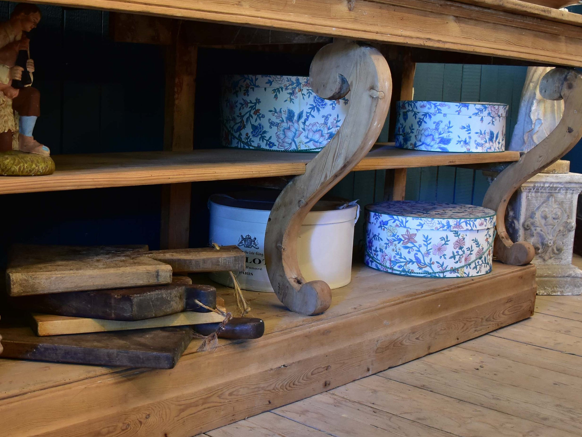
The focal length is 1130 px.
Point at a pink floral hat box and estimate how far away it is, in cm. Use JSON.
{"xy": [430, 238], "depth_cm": 289.2}
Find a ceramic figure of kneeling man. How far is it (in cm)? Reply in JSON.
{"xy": [1, 89], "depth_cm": 211.6}
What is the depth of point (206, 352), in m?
2.246
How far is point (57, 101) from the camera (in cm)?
268.5
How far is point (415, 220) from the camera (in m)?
2.887
